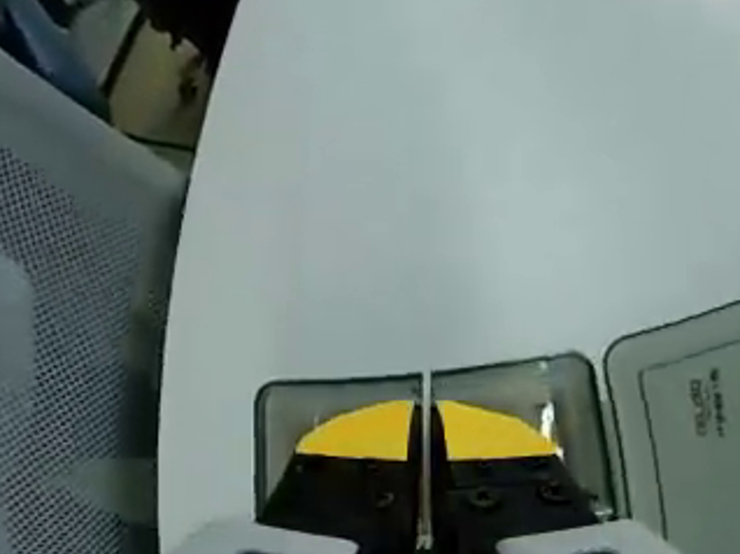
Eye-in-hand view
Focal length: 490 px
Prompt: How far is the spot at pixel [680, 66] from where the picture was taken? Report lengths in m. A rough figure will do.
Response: Estimated at 0.23 metres.

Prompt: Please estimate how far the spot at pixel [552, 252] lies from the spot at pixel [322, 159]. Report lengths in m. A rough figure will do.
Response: roughly 0.13 metres

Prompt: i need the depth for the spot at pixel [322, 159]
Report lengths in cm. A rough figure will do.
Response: Somewhere near 26 centimetres.

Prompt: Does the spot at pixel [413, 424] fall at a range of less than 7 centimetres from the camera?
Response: Nope

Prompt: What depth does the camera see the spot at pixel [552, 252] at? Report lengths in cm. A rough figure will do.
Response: I'd say 21 centimetres.

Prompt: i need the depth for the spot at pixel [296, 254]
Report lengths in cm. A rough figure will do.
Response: The spot at pixel [296, 254] sits about 24 centimetres away.

